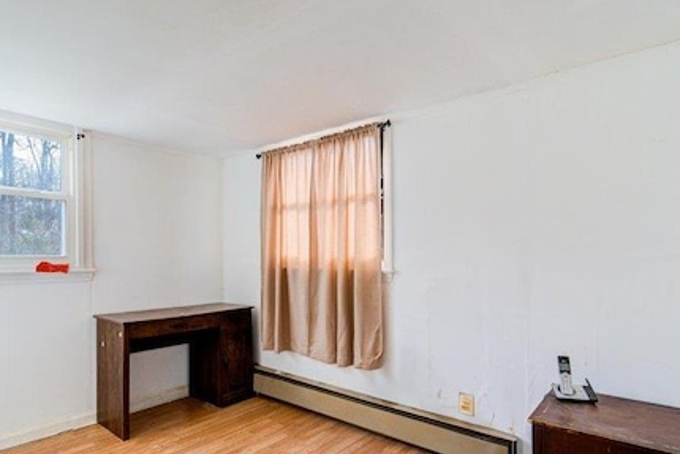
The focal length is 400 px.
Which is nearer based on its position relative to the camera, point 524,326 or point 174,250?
point 524,326

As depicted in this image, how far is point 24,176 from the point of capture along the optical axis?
2.74 metres

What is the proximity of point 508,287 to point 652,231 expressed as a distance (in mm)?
695

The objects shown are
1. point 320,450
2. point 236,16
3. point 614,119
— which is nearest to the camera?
point 236,16

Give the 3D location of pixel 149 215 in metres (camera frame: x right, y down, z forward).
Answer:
(-1.64, -0.08, 3.39)

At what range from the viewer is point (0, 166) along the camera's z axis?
2.63 m

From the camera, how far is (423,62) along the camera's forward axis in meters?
2.12

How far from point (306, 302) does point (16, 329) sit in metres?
2.00

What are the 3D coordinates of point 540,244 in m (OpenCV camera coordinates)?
(1.08, 0.11, 2.24)

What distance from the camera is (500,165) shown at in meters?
2.41

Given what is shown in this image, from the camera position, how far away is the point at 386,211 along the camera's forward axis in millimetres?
2812

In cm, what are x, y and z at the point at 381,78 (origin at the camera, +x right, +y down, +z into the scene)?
(22, -79, 228)

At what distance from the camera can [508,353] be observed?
7.48 ft

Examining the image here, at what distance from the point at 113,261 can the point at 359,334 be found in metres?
2.03

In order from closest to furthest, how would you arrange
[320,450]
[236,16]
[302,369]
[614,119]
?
[236,16]
[614,119]
[320,450]
[302,369]

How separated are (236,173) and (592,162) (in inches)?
114

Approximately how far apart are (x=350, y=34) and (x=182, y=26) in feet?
2.32

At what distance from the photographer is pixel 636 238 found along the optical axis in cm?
198

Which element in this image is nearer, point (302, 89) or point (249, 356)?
point (302, 89)

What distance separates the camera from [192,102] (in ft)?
8.34

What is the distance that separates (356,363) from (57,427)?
2185 mm

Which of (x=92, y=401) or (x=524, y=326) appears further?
(x=92, y=401)

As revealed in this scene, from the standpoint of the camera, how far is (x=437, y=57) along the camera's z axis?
2079 mm
